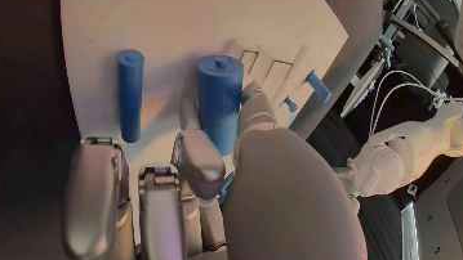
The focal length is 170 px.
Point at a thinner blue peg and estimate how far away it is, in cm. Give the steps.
Location: (130, 94)
Edge pixels: (130, 49), (130, 142)
Apparent size = 142 - 49 = 93 px
Physical size ≈ 4.7 cm
Distance = focal length × physical size / apparent size = 170 × 4.7 / 93 = 8.6 cm
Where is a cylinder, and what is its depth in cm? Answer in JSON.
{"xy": [219, 94], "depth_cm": 10.9}
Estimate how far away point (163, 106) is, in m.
0.124
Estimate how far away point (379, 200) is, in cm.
167.7
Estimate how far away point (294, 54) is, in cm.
18.9
